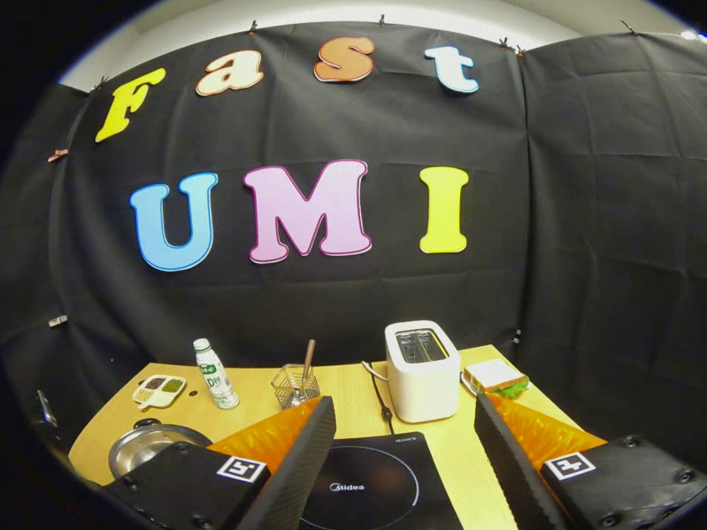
Q: What's the range from the camera to the sandwich near (x=495, y=376)? No need to be exact. Spell it out.
A: Twenty inches
Q: Which is nearer in depth, the surface at (x=510, y=243) or the toaster near (x=420, y=370)?
A: The toaster near (x=420, y=370)
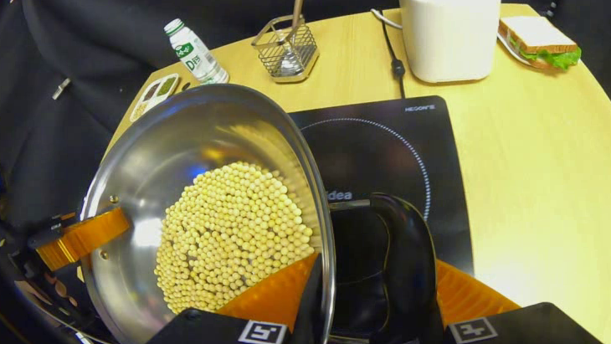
Q: What's the range from the camera to the black induction cooktop near (x=388, y=158)? No need to be exact. Spell it out.
A: Eleven inches
Q: Which is nearer in depth, the white toaster near (x=448, y=21) or the surface at (x=445, y=75)?
A: The white toaster near (x=448, y=21)
